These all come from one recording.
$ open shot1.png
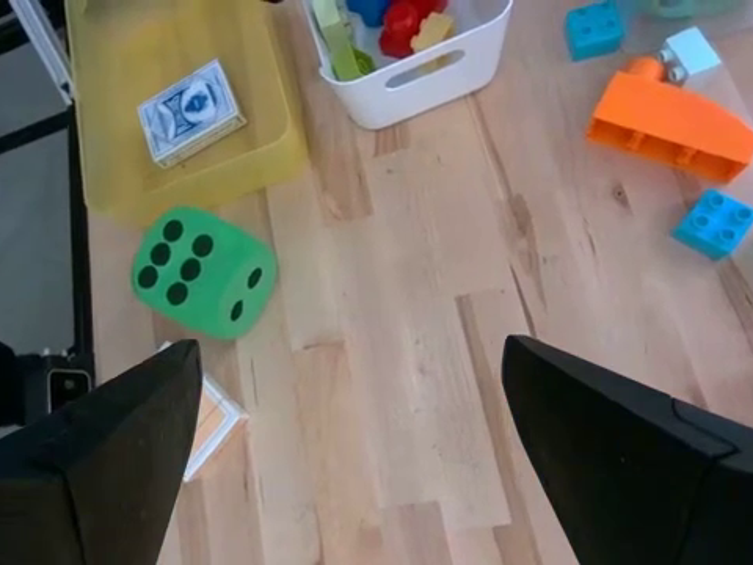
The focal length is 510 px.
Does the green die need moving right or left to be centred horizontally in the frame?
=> right
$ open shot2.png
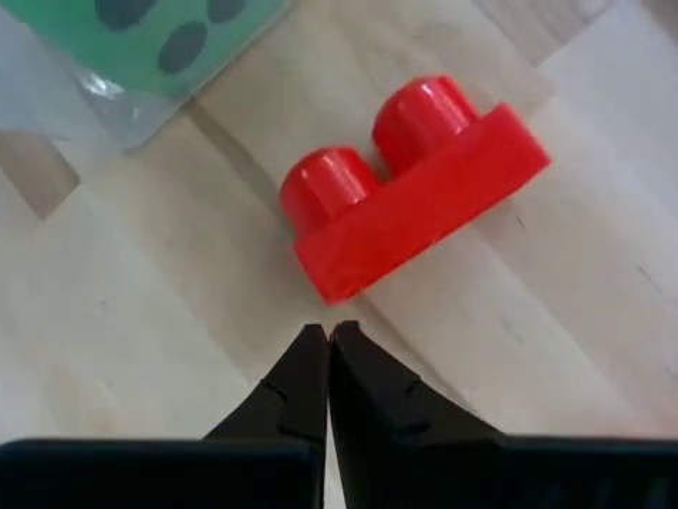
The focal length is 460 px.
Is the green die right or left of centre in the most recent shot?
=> left
